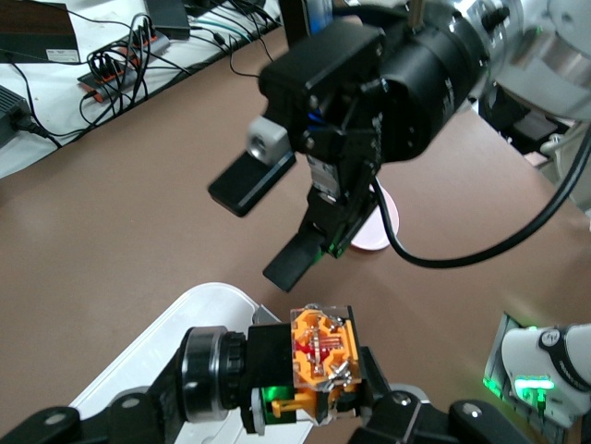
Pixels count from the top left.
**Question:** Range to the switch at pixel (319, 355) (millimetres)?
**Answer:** Maybe 127 mm.

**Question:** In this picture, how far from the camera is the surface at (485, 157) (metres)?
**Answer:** About 1.129 m.

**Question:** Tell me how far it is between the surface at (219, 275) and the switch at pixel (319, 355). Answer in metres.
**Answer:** It comes to 0.553 m.

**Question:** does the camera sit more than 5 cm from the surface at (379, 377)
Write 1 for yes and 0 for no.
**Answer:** 1

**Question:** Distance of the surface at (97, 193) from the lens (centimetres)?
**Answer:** The surface at (97, 193) sits about 63.4 cm away.

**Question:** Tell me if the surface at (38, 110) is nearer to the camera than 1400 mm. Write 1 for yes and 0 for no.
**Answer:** 1

